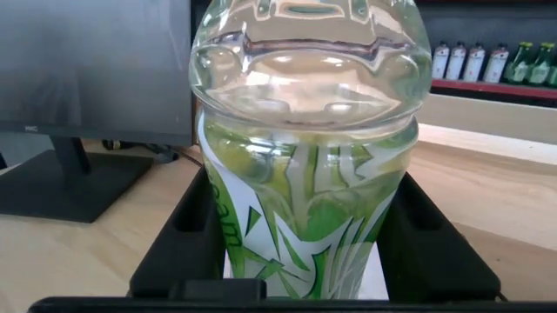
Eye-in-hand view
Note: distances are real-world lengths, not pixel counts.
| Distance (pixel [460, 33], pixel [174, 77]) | 149.1 cm. |
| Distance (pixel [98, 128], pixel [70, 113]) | 4.7 cm. |
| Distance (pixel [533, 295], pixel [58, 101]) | 64.5 cm. |
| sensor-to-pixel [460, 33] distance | 134.6 cm. |
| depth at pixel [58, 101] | 40.8 cm. |
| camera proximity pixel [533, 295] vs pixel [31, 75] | Pixel [533, 295]. |
